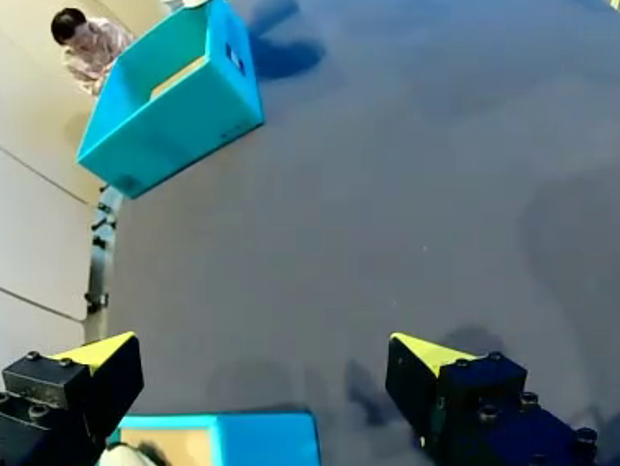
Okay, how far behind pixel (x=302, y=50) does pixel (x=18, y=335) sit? 1.9 ft
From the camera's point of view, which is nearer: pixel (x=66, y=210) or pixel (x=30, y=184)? pixel (x=30, y=184)
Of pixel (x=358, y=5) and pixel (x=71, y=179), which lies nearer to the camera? pixel (x=358, y=5)
